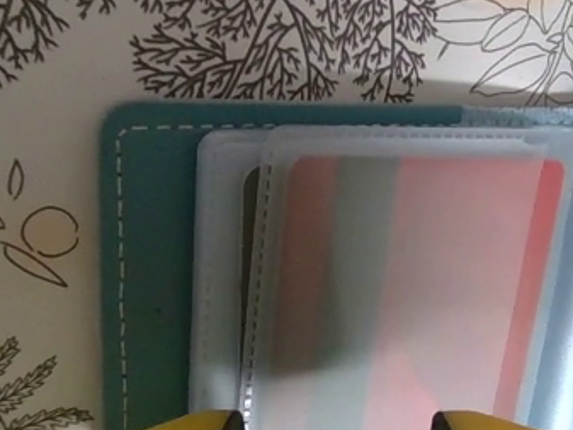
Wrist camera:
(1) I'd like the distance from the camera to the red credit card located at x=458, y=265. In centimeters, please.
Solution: It's 11 cm away.
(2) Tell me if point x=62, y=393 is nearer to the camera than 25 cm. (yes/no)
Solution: yes
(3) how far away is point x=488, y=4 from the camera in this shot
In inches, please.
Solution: Estimated at 4 in.
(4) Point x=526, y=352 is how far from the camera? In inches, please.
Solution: Estimated at 5 in.
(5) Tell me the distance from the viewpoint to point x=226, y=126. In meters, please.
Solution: 0.10 m.
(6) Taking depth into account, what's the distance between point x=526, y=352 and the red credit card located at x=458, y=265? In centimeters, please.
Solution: roughly 3 cm
